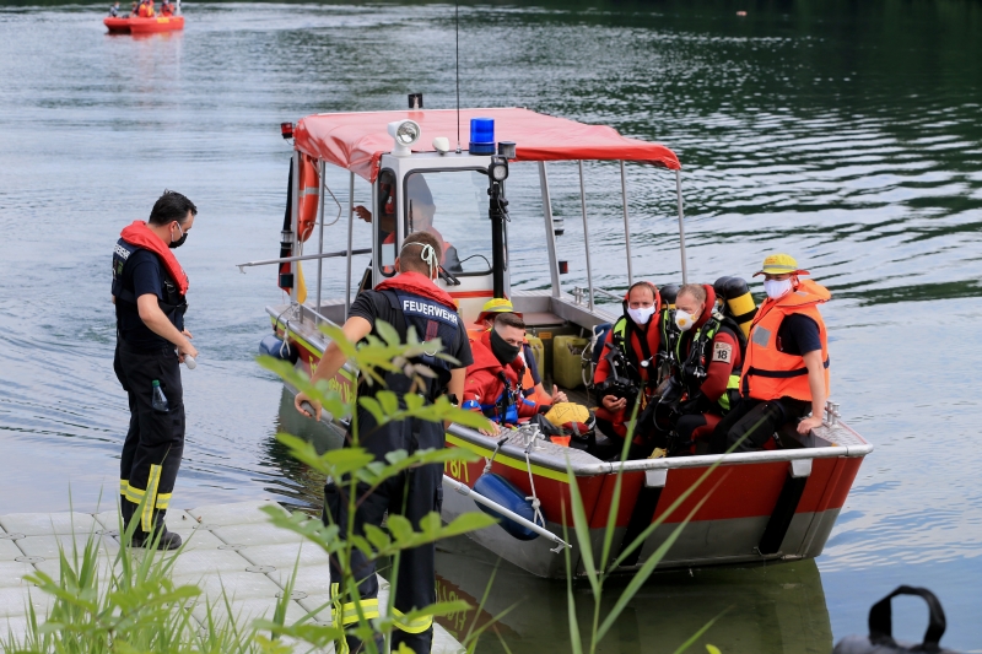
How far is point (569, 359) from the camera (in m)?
17.53
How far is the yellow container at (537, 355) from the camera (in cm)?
1734.4
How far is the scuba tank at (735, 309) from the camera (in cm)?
1396.9
